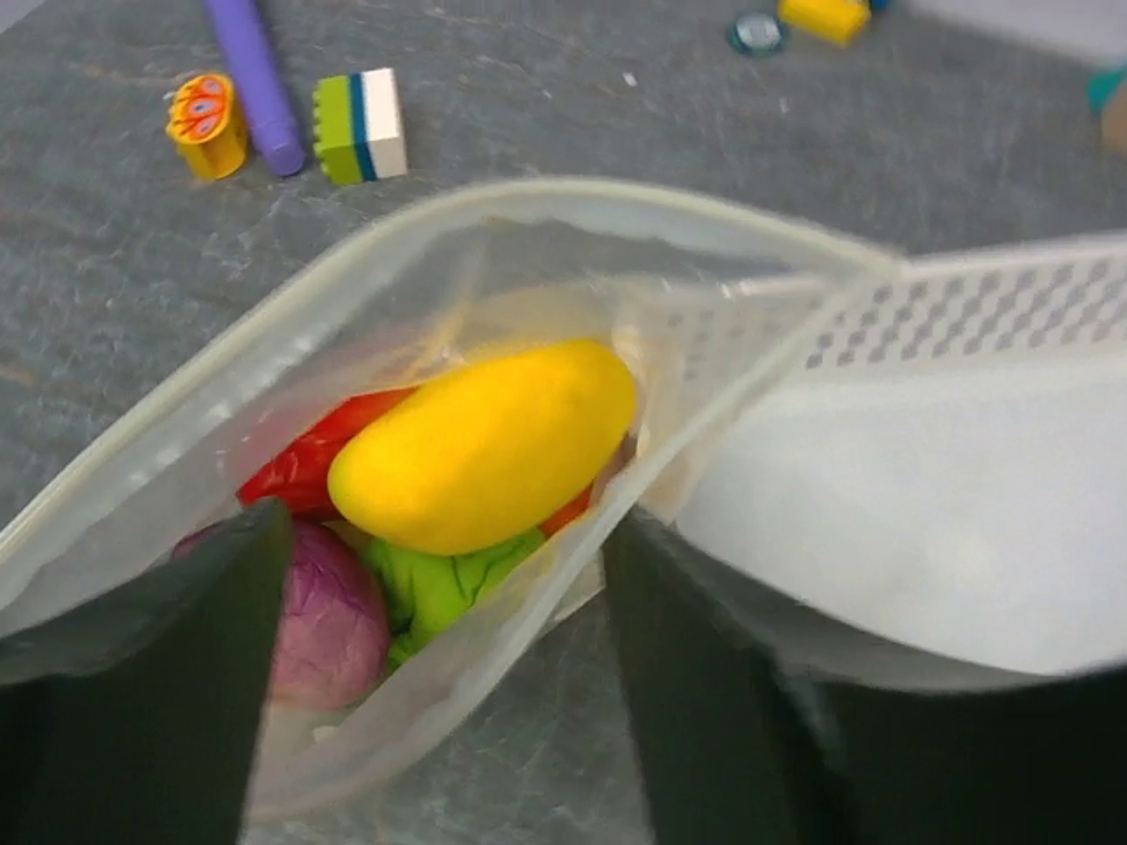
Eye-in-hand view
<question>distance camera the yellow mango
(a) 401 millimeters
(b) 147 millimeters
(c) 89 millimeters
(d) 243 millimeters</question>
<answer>(d)</answer>
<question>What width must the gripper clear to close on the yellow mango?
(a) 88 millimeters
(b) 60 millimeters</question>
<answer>(b)</answer>
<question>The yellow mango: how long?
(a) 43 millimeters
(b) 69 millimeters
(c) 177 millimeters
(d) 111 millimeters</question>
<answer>(d)</answer>
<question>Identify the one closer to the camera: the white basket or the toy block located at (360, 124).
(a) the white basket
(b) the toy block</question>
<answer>(a)</answer>
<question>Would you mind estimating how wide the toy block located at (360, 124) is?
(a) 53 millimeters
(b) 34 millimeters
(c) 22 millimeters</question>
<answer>(a)</answer>
